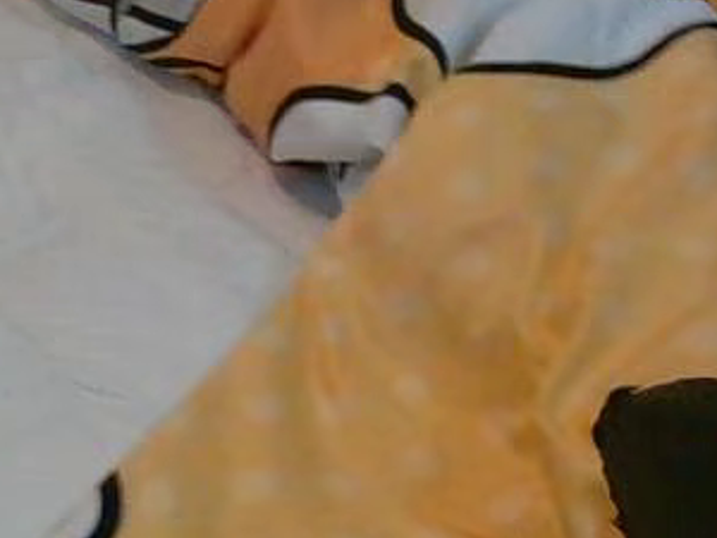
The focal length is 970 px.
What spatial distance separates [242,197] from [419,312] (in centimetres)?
11.5

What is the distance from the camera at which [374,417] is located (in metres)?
0.268

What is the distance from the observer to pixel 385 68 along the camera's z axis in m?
0.351

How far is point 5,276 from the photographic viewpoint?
0.336m

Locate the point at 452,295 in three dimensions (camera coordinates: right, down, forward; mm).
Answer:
(27, 8, 291)

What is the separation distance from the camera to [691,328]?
0.260 m

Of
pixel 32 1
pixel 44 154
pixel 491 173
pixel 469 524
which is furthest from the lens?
pixel 32 1

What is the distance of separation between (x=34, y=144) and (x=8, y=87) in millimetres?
54

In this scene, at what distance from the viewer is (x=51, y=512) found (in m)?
0.255

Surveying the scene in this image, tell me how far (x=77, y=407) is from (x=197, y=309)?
56mm

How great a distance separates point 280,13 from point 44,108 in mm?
120

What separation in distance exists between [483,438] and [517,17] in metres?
0.165

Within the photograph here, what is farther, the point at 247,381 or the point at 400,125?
the point at 400,125

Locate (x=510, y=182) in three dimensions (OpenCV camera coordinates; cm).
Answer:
(4.5, -2.6, 30.9)

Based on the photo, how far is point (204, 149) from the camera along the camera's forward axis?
406 millimetres

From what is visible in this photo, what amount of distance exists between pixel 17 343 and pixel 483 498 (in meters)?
0.159

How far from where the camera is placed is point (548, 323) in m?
0.274

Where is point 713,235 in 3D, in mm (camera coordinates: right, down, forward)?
(95, -9, 284)

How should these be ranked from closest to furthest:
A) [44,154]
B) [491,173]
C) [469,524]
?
1. [469,524]
2. [491,173]
3. [44,154]

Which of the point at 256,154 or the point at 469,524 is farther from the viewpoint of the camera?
the point at 256,154

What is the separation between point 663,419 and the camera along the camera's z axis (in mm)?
100

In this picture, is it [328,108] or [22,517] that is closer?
[22,517]

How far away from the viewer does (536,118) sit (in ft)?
1.063
